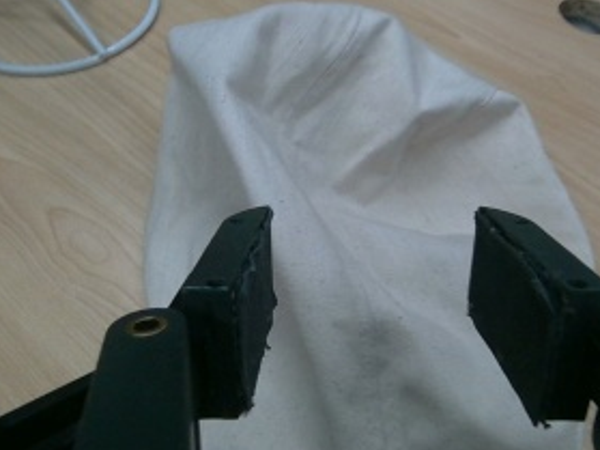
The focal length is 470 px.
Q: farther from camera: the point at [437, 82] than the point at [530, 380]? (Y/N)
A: Y
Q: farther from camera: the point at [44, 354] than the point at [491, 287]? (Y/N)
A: Y
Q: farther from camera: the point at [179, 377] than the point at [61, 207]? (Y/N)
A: N
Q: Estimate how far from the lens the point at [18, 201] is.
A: 24.8 centimetres
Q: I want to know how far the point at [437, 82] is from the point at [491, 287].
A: 15.3 centimetres
